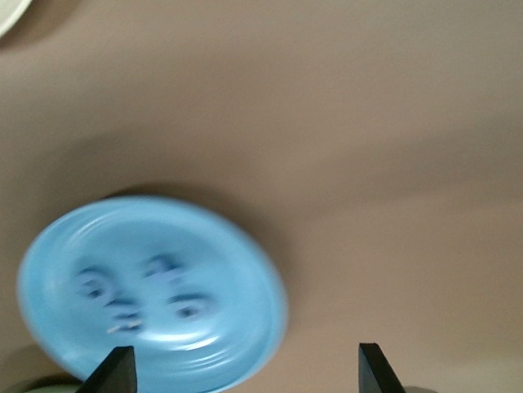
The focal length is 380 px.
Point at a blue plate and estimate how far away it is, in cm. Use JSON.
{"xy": [154, 274], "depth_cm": 29.4}
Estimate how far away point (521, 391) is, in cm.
37.7
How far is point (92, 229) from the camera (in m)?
0.276
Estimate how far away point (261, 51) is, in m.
0.231
